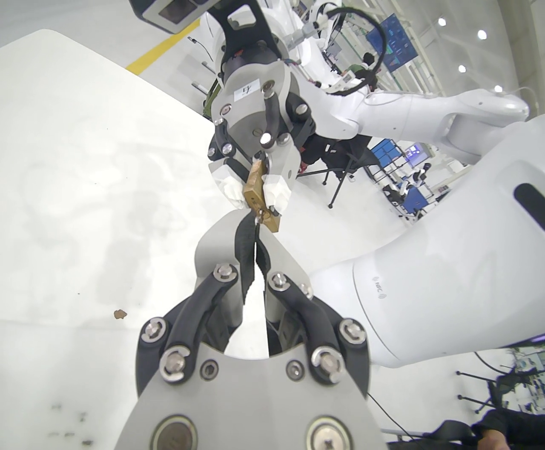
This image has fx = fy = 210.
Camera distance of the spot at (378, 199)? 4.74 m.
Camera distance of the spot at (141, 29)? 1.93 m.
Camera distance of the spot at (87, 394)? 0.19 m.
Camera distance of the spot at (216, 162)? 0.14 m.
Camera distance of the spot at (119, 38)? 1.62 m.
